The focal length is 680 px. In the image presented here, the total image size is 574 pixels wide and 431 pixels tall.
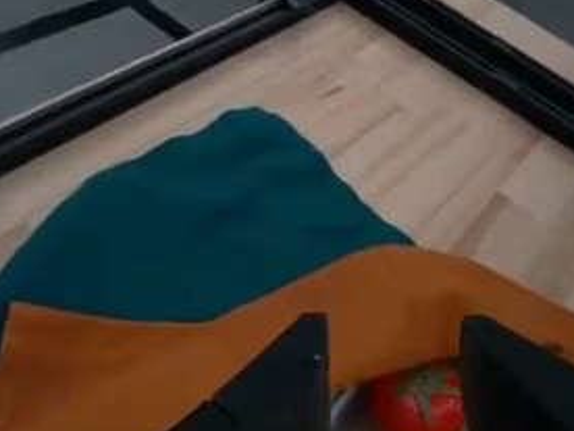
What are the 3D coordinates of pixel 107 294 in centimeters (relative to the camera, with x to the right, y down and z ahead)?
(-10.4, 4.6, 39.9)

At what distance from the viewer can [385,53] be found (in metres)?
0.659

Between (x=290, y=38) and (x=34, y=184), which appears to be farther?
(x=290, y=38)

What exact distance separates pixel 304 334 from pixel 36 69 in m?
1.860

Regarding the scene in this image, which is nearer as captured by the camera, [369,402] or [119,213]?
[369,402]

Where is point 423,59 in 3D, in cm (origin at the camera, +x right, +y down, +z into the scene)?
(13.6, -15.5, 66.6)

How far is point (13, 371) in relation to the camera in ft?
1.133

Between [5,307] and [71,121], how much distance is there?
16.6 centimetres

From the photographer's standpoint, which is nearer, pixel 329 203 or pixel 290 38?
pixel 329 203

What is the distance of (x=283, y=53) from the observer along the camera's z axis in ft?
2.025

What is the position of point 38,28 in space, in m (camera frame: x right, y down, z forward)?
(-0.682, -0.516, 1.922)

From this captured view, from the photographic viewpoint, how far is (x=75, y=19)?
1987mm

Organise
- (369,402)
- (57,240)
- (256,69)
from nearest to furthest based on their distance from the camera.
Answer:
(369,402)
(57,240)
(256,69)

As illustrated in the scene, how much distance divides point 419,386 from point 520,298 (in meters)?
0.084

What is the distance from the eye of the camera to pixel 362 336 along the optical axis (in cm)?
33.2

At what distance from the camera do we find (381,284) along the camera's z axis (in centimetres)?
36.2

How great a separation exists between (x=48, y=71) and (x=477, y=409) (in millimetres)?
1871

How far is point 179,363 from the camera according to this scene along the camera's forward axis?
36.3cm

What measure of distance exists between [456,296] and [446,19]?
431mm

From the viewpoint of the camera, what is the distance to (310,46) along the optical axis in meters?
0.636

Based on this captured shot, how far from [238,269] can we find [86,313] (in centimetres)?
9.9

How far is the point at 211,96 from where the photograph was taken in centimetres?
55.3

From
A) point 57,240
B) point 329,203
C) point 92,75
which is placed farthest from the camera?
point 92,75
